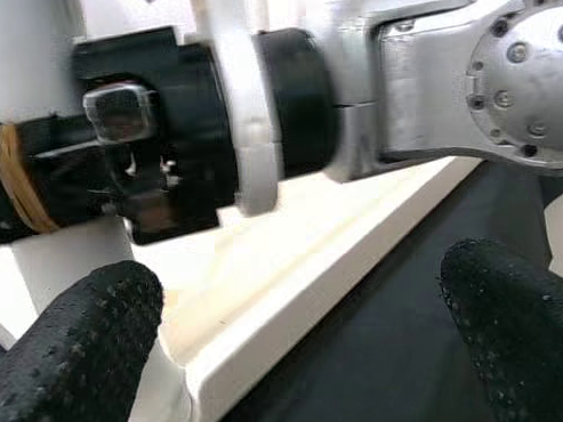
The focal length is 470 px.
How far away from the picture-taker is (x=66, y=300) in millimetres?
76

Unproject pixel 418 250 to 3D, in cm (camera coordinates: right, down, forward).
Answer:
(10.5, 3.0, 35.6)

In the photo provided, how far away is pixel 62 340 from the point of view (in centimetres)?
6.6

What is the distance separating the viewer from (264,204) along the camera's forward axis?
132 mm

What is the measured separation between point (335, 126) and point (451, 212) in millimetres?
313

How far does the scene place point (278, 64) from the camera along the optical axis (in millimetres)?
128

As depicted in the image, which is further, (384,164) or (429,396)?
(429,396)

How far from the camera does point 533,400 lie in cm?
7.1

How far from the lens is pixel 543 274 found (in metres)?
0.082

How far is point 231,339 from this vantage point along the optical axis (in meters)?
0.234

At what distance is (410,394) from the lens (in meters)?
0.234

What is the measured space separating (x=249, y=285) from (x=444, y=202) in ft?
0.739

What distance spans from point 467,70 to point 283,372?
0.600ft

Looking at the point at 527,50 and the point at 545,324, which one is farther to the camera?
the point at 527,50

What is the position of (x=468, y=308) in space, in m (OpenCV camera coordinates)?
(0.036, 0.019, 0.089)

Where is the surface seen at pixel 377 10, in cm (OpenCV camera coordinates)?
(2.7, -5.6, 13.1)

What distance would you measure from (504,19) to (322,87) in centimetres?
5.0

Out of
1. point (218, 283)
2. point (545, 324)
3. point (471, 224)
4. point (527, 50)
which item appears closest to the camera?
point (545, 324)

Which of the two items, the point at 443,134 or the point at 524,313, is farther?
the point at 443,134

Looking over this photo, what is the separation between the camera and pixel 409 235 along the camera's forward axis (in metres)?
0.380

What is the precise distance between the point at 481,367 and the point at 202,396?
0.159 meters

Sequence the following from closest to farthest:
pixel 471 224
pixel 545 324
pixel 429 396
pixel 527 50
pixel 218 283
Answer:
pixel 545 324 < pixel 527 50 < pixel 429 396 < pixel 218 283 < pixel 471 224

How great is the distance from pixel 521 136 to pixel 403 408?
0.152 m
